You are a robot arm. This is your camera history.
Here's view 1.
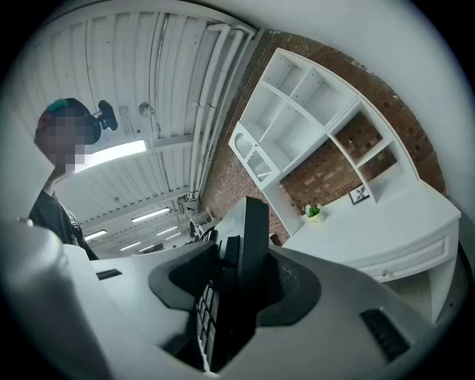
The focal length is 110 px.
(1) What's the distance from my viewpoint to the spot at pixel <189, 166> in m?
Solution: 2.82
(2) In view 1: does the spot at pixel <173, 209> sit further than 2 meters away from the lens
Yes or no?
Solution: Yes.
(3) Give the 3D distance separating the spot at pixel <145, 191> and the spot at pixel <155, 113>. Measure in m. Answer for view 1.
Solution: 2.27
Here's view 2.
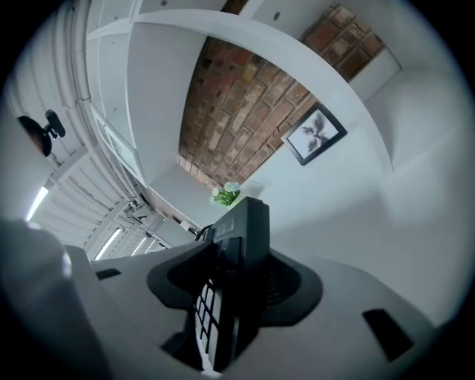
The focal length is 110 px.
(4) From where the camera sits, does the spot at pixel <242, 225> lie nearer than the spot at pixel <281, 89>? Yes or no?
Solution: Yes.
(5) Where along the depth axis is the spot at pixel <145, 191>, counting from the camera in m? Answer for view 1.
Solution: 2.61
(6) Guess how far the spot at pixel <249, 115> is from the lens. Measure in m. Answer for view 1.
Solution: 0.95
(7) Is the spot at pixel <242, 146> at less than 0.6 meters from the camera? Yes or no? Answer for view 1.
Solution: No.
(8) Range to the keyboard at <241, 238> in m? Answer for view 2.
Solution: 0.09
